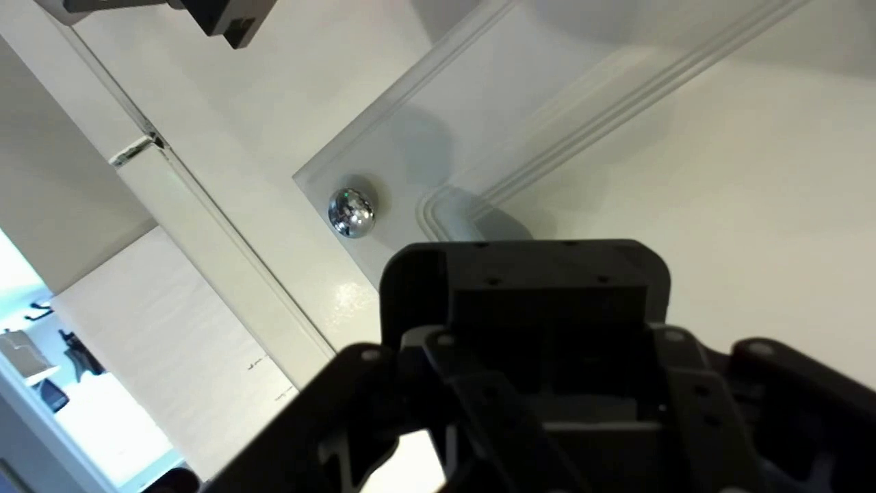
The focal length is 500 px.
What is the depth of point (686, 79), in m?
0.229
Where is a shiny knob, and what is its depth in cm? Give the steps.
Location: (351, 211)
Opposite edges: (333, 195), (368, 231)
Size in pixels = √((368 - 333)² + (231 - 195)²) = 50 px
True size ≈ 3.3 cm
Distance from the camera = focal length × true size / size in pixels = 500 × 3.3 / 50 = 33.0 cm
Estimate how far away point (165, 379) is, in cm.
157.2
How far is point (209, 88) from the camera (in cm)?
82.3
